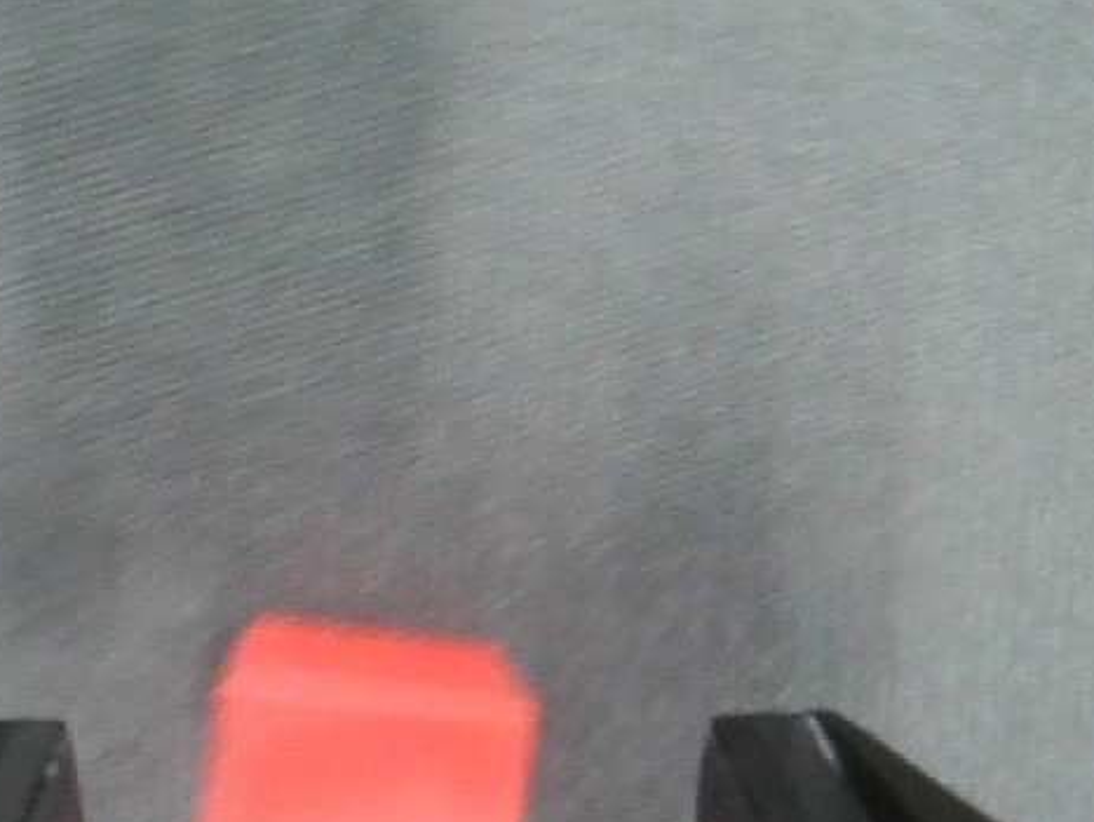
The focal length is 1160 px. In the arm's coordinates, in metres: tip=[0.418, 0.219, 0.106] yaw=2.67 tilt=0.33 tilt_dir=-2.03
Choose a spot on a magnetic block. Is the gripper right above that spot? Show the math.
Magnetic block: pixel (365, 794)
Where the gripper would land: (376, 737)
Offset right in the image ≈ -0.001 m
Offset up in the image ≈ -0.006 m
Image right, in the arm's axes = (cos(yaw), sin(yaw)) = (cos(2.67), sin(2.67)) = (-0.891, 0.454)
Image up, in the arm's axes = (-sin(yaw), cos(yaw)) = (-0.454, -0.891)
Move = offset right * image right + offset up * image up = -0.001 * (-0.891, 0.454) + (-0.006) * (-0.454, -0.891) = (0.004, 0.005) m
Goal = tip + move = (0.418, 0.219) + (0.004, 0.005) = (0.422, 0.224) m
Length of the move = sqrt(0.004^2 + 0.005^2) = 0.006 m
Lined up (within 0.02 m)? 0.006 < 0.02, so yes
